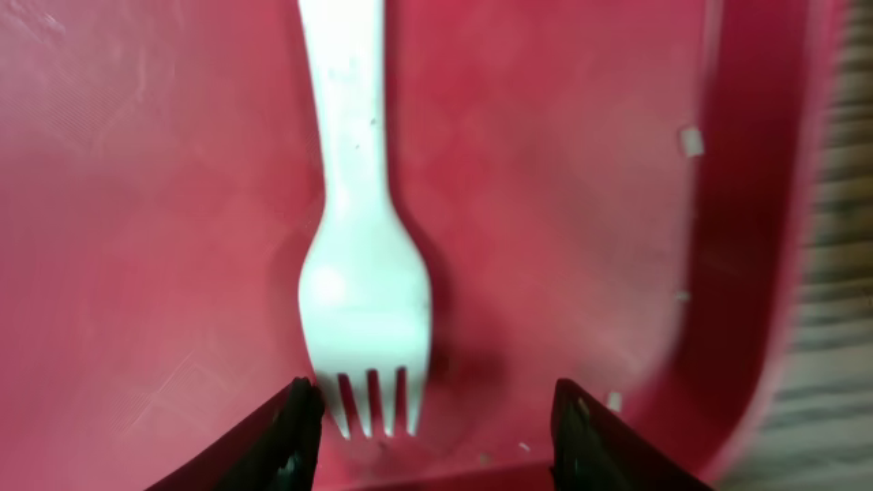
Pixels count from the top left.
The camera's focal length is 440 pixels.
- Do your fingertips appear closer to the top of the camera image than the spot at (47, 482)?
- Yes.
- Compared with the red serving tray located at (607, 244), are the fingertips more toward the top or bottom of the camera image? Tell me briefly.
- The fingertips are closer to the bottom edge than the red serving tray located at (607, 244).
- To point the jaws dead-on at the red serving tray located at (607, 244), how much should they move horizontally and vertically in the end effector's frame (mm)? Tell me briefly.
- Shift 40 mm to the right and 28 mm up.
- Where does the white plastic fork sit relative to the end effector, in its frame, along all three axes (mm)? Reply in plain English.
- 14 mm to the left, 26 mm up and 7 mm forward, relative to the hand.
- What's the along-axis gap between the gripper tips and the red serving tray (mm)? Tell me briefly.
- 21 mm ahead.
